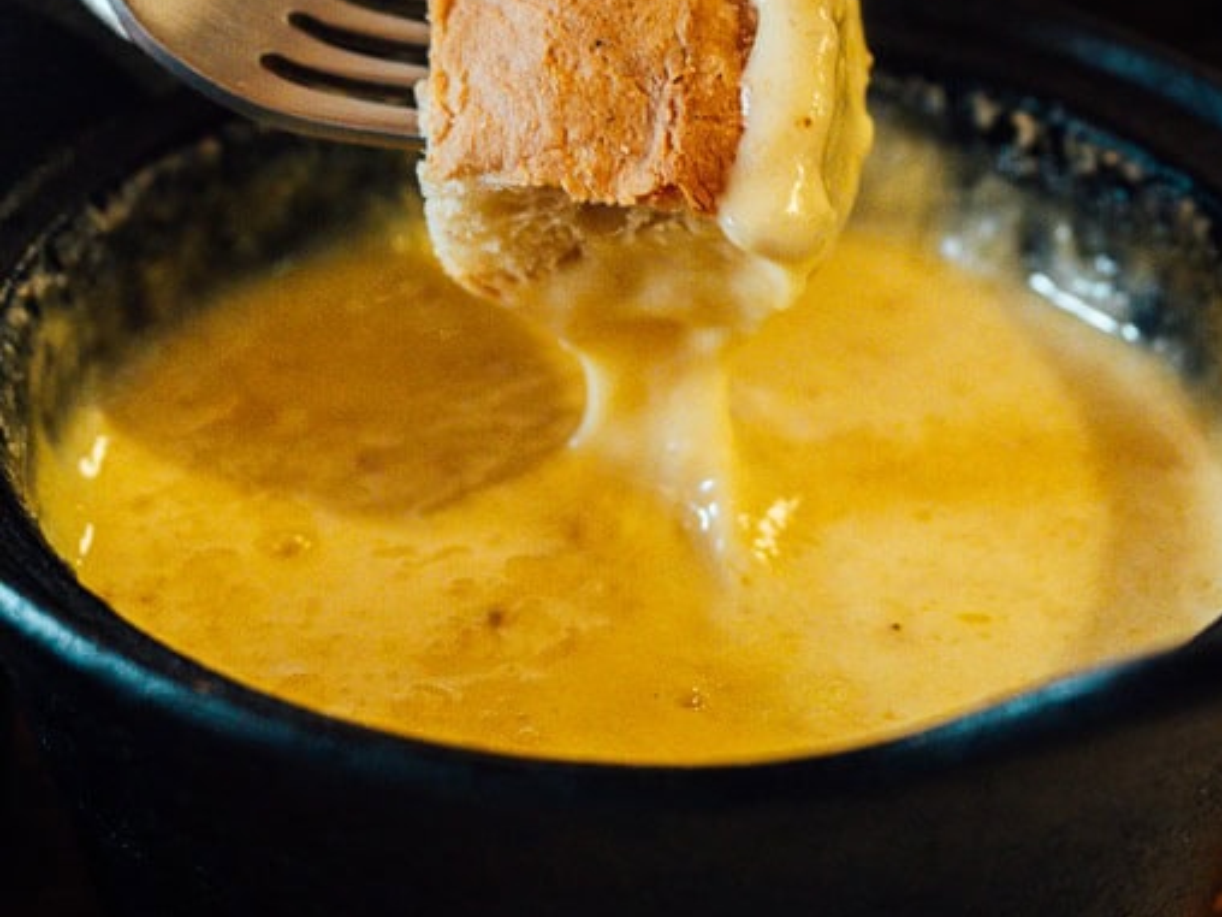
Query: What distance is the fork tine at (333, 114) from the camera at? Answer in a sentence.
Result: The distance between the lens and the fork tine at (333, 114) is 29 cm.
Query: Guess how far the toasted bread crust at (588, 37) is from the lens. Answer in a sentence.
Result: The toasted bread crust at (588, 37) is at a depth of 27 cm.
